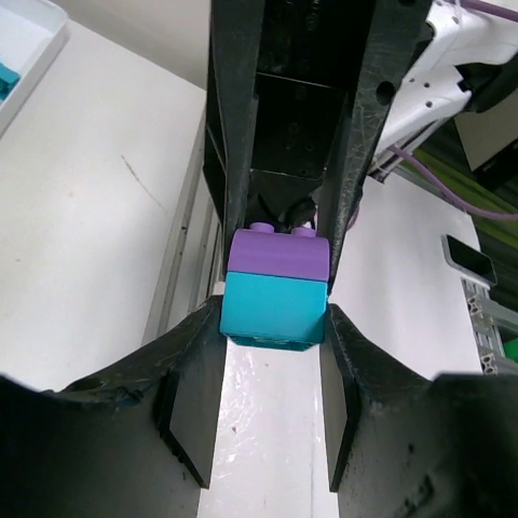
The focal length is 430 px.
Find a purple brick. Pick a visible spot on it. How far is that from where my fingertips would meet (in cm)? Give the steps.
Where the fingertips would meet: pixel (272, 310), depth ~ 14.9 cm
Purple brick: pixel (262, 253), depth ~ 13.7 cm
Forward = object depth - fingertip depth = 13.7 - 14.9 = -1.2 cm
Right of the fingertips ~ -0.3 cm
Down from the fingertips ~ -2.0 cm
Total distance = sqrt(forward**2 + right**2 + down**2) = sqrt((-1.2)**2 + (-0.3)**2 + (-2.0)**2) = 2.4 cm
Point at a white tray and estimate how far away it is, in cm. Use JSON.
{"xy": [25, 31], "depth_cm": 55.0}
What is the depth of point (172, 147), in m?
0.598
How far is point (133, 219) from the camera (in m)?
0.506
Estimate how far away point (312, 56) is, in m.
0.179
